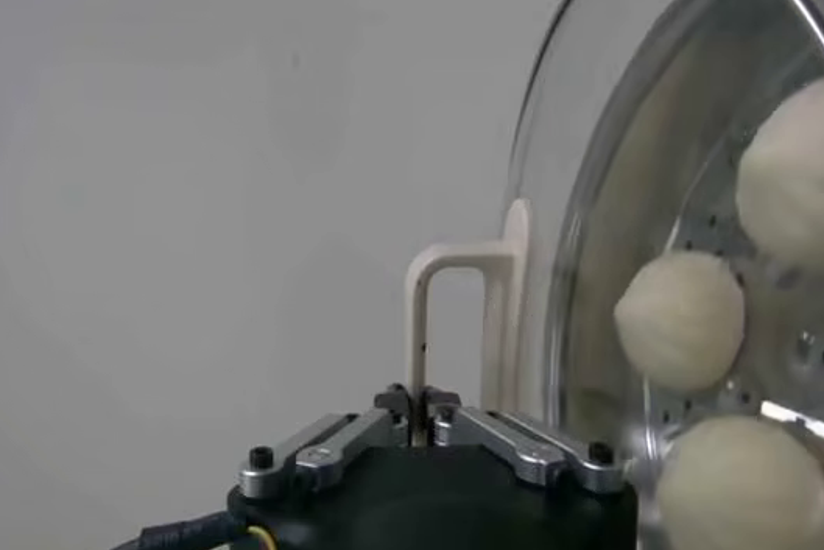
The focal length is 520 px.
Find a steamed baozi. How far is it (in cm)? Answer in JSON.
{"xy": [679, 318], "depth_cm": 28.0}
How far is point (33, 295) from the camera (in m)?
0.581
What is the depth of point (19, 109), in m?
0.545
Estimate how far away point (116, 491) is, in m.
0.627
